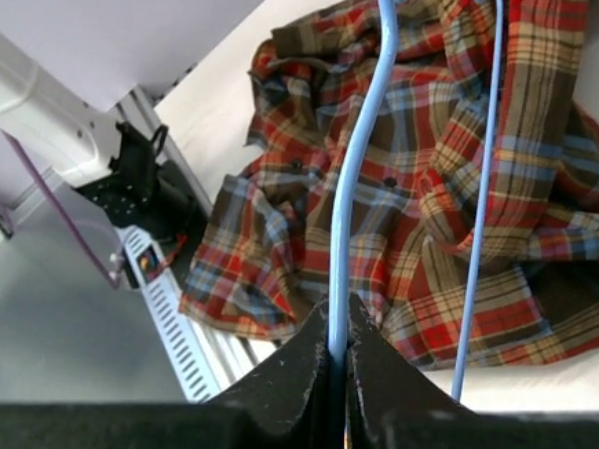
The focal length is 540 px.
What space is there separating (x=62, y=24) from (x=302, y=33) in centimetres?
37.3

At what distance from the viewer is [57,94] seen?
1.675 ft

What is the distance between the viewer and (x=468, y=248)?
35.5cm

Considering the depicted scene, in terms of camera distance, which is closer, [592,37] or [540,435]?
[540,435]

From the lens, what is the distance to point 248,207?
0.581m

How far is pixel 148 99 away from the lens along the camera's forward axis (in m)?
0.855

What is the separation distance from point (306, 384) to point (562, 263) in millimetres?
346

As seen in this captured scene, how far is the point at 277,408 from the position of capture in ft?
0.241

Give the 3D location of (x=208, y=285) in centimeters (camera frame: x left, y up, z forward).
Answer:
(9.5, -6.5, 58.6)

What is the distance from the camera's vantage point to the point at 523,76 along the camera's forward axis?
0.293 meters

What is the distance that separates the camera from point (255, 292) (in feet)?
1.742

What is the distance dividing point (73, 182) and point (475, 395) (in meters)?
0.432

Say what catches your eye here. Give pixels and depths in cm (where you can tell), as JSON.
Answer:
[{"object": "hanger", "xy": [354, 139]}, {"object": "shirt", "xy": [461, 222], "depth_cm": 36.4}]

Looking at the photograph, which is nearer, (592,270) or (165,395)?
(592,270)

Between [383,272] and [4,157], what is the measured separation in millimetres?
662

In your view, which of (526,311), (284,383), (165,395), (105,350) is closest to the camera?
(284,383)

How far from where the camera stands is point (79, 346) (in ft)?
2.250

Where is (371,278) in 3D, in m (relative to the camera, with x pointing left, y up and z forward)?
(-0.061, -0.046, 0.452)
